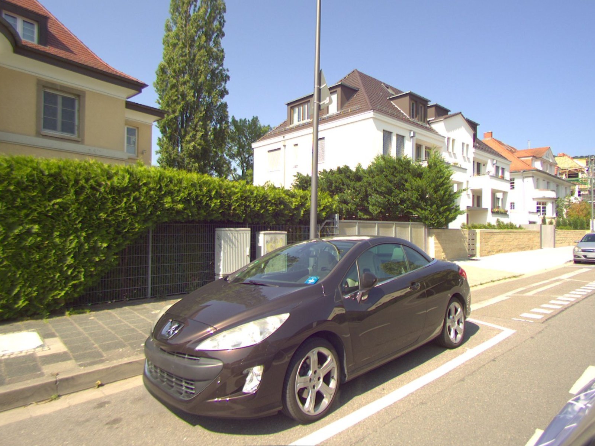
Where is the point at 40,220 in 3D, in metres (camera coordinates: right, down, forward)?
(-4.02, -0.03, 5.64)

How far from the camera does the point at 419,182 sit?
47.2 ft

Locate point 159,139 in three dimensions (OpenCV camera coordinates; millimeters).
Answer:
(-15826, -9262, 41711)

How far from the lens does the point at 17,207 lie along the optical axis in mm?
5437

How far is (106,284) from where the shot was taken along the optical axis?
730 centimetres

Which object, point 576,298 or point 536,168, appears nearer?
point 576,298

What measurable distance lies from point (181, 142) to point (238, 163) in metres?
14.9

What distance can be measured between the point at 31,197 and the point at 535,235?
26.3m

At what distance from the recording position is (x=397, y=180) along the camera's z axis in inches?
588

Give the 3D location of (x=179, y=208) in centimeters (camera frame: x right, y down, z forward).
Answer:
(-235, -28, 727)

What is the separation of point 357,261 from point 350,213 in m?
13.3

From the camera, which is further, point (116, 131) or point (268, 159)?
point (268, 159)

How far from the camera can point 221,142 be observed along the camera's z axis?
48302 millimetres

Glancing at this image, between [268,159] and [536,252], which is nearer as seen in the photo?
[536,252]

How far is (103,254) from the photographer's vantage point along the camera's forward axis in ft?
20.7

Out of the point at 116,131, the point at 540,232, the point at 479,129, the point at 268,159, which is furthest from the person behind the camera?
the point at 479,129

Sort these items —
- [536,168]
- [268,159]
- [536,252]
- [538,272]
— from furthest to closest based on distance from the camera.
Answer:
[536,168], [268,159], [536,252], [538,272]

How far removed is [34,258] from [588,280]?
44.4ft

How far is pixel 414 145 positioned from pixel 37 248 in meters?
23.7

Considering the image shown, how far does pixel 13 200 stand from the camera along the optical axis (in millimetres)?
5392

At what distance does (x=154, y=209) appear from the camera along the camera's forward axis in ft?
22.6

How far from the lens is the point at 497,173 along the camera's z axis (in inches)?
1392

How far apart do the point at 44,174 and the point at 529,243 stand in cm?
2522
